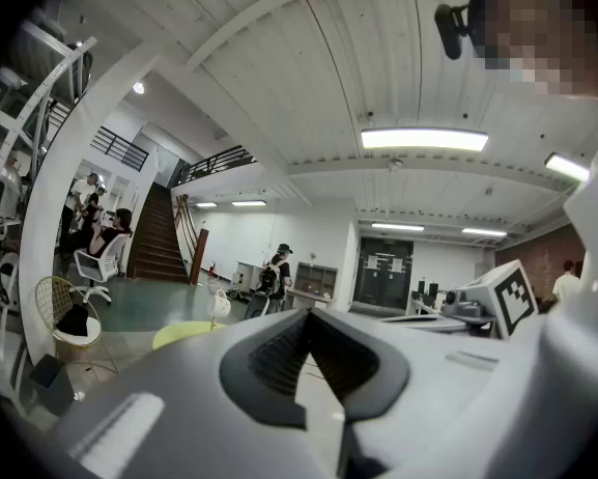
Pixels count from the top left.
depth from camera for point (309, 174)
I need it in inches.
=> Point (309, 174) is at a depth of 92.2 inches.
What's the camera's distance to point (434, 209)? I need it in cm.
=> Seen from the camera, point (434, 209) lies at a depth of 275.6 centimeters.
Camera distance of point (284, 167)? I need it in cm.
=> From where the picture was taken, point (284, 167) is about 243.1 centimeters away.
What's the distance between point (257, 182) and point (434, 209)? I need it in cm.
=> Measured point to point, point (257, 182) and point (434, 209) are 386.0 centimeters apart.
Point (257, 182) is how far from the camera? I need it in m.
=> The z-distance from the camera to point (257, 182) is 2.959 meters.
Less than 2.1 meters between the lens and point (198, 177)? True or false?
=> false
